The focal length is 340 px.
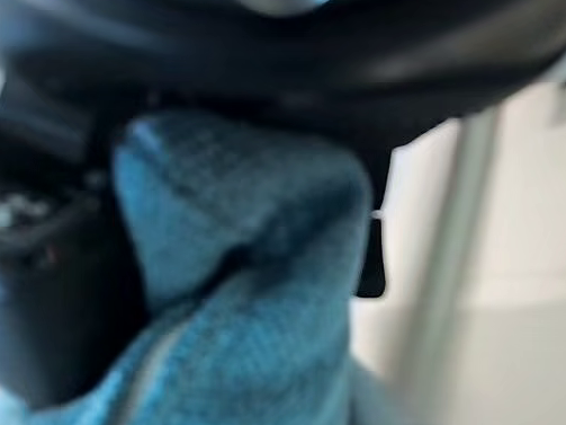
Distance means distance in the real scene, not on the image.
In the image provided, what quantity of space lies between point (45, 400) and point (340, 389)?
64mm

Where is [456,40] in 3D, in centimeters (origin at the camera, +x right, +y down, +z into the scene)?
(2.7, -2.7, 5.2)

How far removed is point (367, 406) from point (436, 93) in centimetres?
8.5

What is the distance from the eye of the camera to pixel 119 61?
0.056m

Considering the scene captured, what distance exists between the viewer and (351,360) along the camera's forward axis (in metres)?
0.089

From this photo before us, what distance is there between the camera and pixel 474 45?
53mm

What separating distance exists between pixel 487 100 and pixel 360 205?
0.108 ft

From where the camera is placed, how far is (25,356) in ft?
0.225

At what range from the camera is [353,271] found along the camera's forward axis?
3.04 inches

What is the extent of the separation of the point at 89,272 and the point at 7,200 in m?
0.019

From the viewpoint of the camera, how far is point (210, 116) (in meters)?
0.064

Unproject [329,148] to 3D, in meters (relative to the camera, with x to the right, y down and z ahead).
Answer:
(0.010, -0.013, 0.070)

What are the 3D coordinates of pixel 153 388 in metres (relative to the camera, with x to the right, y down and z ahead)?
(-0.024, 0.032, 0.064)

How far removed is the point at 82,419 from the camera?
0.224 feet

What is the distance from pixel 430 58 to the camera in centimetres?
5.4

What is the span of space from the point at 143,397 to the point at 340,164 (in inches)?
2.31

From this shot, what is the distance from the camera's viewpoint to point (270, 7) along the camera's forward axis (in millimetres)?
50

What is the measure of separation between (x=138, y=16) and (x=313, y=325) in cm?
6.1
